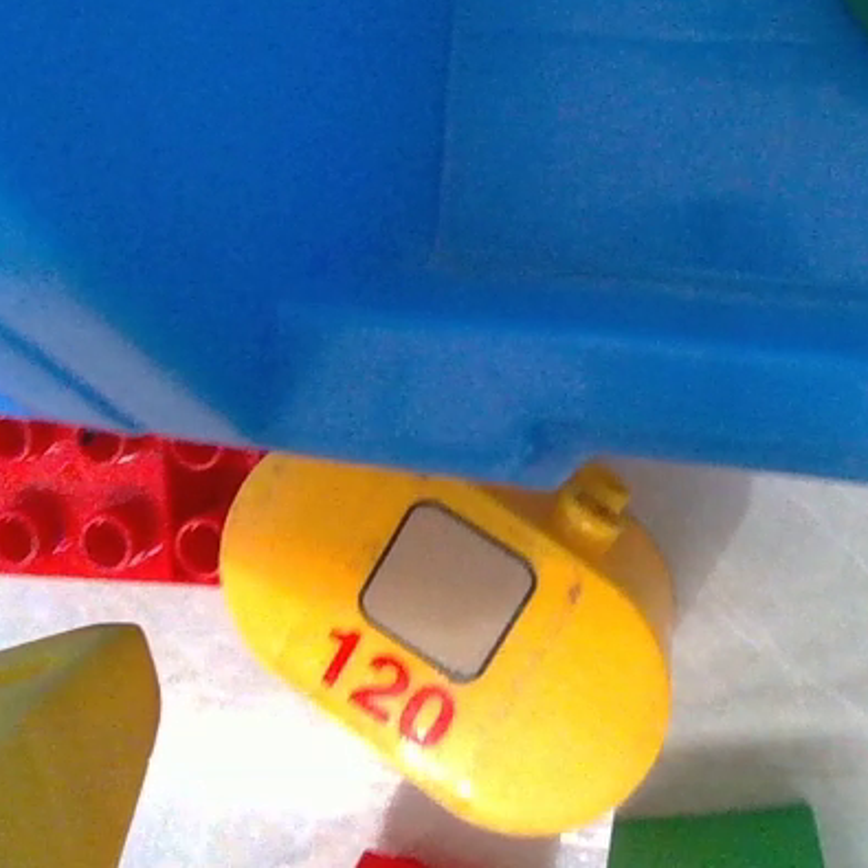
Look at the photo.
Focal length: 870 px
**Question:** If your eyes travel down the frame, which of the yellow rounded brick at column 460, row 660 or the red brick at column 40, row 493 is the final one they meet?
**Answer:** the yellow rounded brick

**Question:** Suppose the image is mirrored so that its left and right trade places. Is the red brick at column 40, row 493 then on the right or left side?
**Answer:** right

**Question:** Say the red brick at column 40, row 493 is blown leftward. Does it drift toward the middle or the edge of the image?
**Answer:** the edge

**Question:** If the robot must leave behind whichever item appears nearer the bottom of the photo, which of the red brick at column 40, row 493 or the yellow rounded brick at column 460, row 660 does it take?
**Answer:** the red brick

